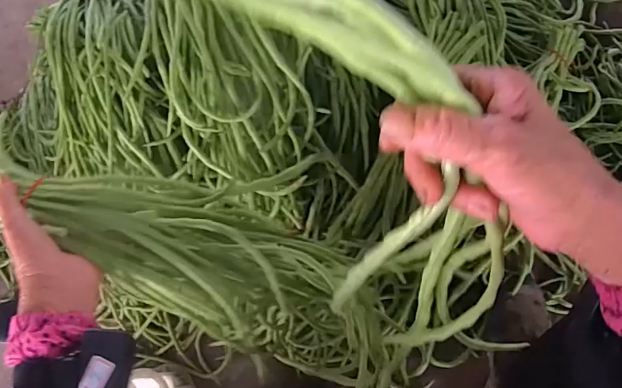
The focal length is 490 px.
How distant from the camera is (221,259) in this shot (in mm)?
384

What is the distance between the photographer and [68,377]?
256mm

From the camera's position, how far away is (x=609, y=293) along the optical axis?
0.742ft

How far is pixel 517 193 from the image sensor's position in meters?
0.208

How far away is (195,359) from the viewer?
704mm

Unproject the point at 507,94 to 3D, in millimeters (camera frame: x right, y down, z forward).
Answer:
(93, -48, 215)

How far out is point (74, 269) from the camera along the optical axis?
324mm

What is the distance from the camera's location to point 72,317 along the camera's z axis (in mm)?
298

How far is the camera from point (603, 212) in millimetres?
198

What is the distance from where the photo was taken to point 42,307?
29.1cm

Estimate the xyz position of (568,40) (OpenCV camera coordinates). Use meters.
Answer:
(0.388, -0.235, 0.634)

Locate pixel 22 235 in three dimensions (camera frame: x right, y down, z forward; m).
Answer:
(-0.213, 0.027, 0.317)
